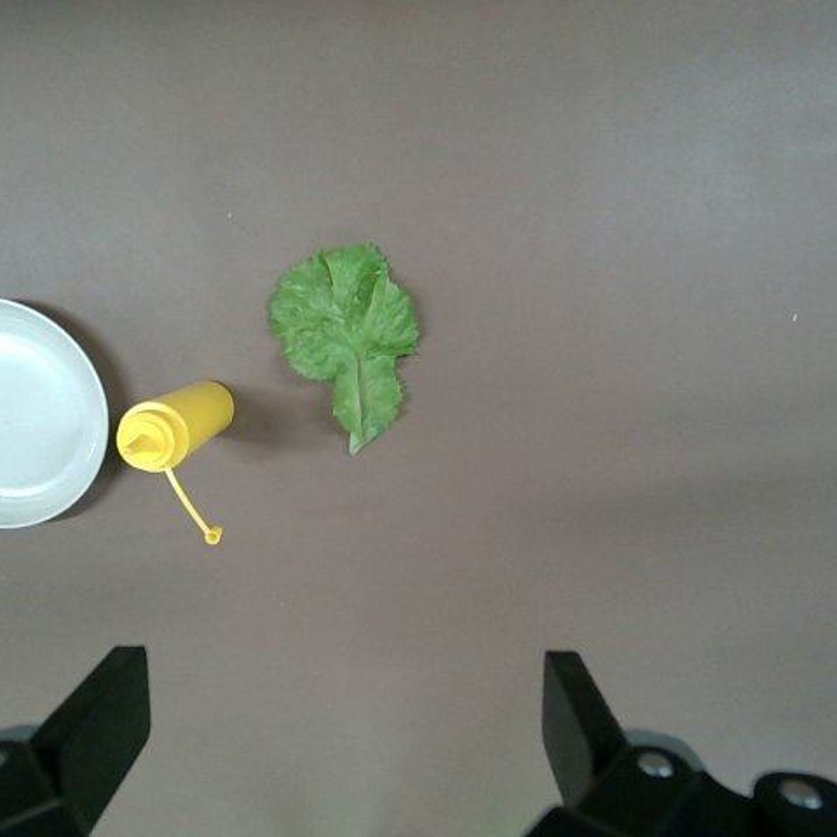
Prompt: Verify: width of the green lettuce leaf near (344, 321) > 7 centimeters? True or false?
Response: True.

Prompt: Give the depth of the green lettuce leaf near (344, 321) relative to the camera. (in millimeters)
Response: Roughly 564 millimeters.

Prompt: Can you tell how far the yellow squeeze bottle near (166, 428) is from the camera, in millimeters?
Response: Roughly 450 millimeters.

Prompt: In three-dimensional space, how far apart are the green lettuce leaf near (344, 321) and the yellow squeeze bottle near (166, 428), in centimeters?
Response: Roughly 18.1 centimeters.

